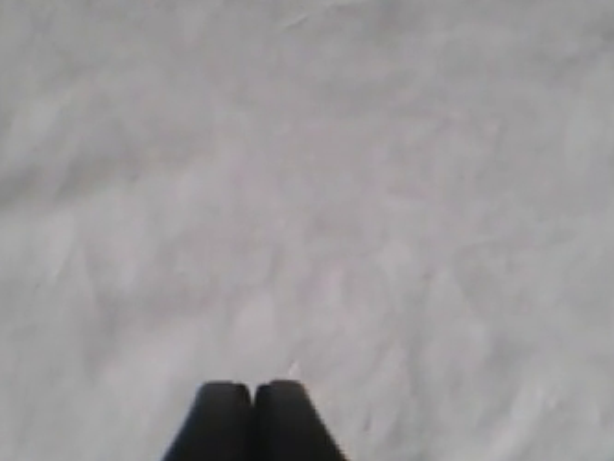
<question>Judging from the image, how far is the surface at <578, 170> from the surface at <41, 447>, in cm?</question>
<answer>It's about 18.2cm.</answer>
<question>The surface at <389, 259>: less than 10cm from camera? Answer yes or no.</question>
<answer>no</answer>
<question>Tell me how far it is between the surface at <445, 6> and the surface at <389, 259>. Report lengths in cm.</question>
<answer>8.4cm</answer>
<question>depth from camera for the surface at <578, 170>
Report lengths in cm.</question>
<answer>The surface at <578, 170> sits about 27.6cm away.</answer>
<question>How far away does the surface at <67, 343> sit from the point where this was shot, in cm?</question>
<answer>Roughly 28.5cm.</answer>
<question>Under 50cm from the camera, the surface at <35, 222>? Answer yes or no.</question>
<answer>yes</answer>
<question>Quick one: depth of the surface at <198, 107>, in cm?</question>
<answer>Close to 29.6cm.</answer>
